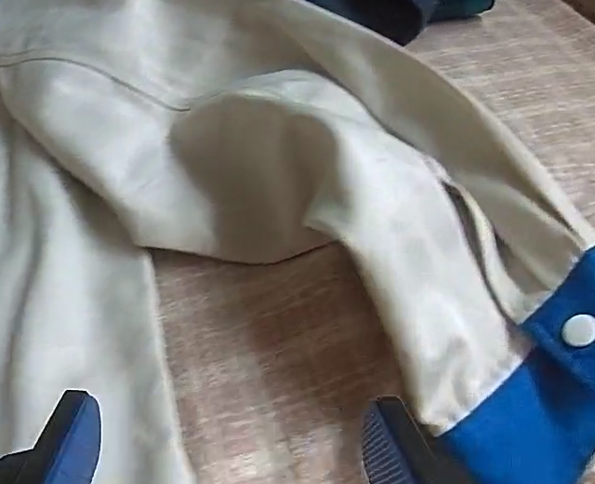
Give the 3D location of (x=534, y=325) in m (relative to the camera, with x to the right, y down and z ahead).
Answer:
(0.087, 0.030, 0.195)

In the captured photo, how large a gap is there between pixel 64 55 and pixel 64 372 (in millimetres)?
204

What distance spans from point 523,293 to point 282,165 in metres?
0.114

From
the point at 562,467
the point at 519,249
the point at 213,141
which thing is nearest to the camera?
the point at 562,467

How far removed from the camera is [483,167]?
0.833 ft

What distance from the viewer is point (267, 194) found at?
0.250 m

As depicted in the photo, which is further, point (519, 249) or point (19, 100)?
point (19, 100)

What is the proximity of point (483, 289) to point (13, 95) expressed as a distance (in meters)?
0.301

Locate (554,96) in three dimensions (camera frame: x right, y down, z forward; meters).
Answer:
(0.150, -0.083, 0.298)

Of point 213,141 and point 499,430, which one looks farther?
point 213,141

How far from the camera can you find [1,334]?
23.0 cm

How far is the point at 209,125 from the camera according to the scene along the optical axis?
275mm

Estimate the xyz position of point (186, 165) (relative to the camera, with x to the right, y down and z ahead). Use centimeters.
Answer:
(-5.6, -3.9, 28.4)

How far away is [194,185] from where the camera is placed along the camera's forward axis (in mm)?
275

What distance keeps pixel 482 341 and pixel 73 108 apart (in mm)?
247

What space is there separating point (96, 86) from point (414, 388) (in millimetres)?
242

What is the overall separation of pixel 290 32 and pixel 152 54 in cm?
8.5

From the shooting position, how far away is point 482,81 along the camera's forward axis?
0.314m

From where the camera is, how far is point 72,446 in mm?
92

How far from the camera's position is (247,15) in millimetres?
323

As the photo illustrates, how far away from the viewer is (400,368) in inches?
7.52

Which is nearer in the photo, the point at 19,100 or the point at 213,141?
the point at 213,141

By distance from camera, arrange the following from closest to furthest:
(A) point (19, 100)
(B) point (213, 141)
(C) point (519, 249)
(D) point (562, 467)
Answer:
(D) point (562, 467), (C) point (519, 249), (B) point (213, 141), (A) point (19, 100)
